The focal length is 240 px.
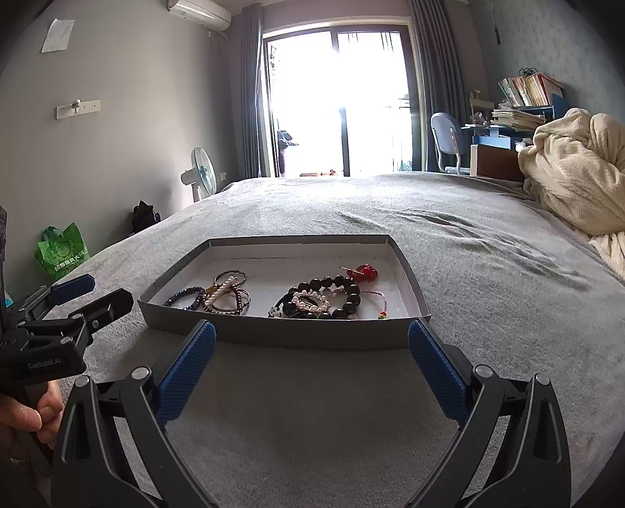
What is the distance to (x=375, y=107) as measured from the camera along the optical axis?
2239mm

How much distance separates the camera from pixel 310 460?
10.9cm

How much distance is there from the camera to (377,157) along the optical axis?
252.3 cm

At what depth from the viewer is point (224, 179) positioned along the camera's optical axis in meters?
2.391

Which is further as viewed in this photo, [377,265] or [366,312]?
[377,265]

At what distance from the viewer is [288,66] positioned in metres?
2.317

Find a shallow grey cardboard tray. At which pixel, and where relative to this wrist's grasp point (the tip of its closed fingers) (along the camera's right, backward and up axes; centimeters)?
[273, 335], offset (-3.2, -6.8, -3.2)

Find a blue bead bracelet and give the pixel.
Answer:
(182, 294)

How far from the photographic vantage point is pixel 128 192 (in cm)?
126.3

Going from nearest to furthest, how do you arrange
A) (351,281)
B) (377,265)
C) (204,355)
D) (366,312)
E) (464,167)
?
(204,355), (366,312), (351,281), (377,265), (464,167)

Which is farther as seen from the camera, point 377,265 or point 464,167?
point 464,167

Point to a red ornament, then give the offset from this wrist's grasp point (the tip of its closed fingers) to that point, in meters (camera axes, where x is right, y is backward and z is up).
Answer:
[365, 272], offset (0.069, -0.165, 0.016)

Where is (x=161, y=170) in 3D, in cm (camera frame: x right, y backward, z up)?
(-116.1, -154.1, 67.6)

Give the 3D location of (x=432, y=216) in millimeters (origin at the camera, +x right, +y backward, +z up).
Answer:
(291, -512, 94)

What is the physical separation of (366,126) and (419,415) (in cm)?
281.6

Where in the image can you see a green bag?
[63, 250]

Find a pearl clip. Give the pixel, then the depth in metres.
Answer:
(220, 291), 0.282 metres

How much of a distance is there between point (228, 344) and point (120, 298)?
4.42 inches

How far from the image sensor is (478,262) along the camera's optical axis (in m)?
0.313

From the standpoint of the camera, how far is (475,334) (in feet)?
0.617

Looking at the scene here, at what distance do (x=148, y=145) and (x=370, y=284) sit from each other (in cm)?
186.8

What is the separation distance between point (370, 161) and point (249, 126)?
1428 millimetres
